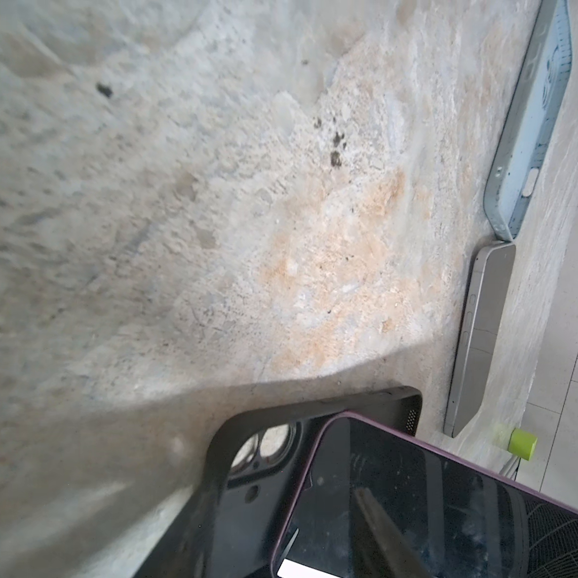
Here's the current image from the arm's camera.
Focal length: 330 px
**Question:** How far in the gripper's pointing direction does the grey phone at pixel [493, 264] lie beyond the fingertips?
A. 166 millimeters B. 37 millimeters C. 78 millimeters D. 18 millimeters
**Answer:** A

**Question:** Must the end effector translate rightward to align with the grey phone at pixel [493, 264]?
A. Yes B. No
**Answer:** A

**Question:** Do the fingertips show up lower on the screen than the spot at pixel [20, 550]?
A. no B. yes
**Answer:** A

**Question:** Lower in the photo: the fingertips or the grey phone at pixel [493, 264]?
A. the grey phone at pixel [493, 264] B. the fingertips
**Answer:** B

